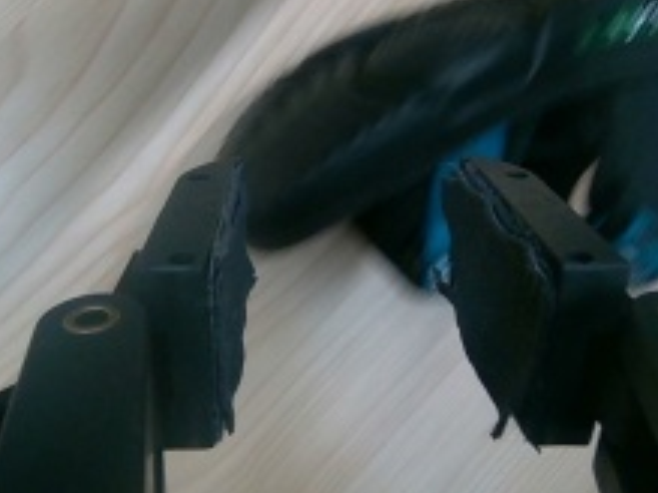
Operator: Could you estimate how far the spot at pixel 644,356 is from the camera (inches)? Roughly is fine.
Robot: 3 inches.
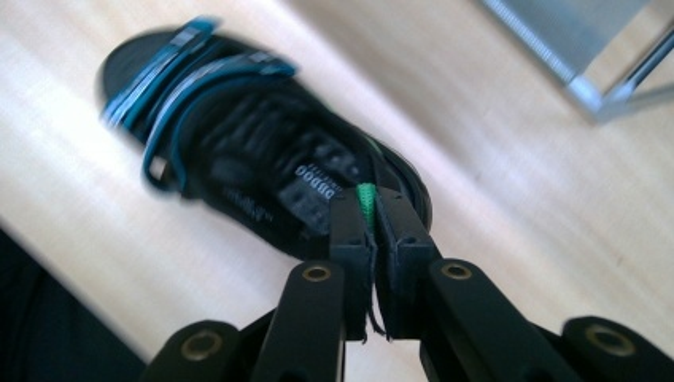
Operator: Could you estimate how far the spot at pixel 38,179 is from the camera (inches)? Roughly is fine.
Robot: 8 inches.
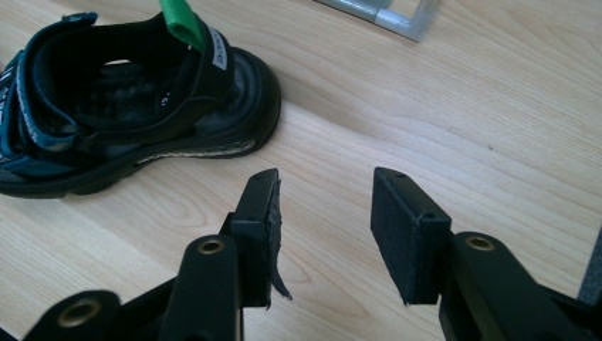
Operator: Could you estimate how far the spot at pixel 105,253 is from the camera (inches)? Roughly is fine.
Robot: 8 inches.
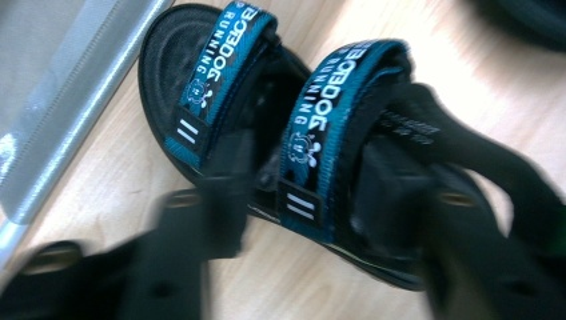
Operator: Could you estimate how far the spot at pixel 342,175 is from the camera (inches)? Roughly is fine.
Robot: 4 inches.
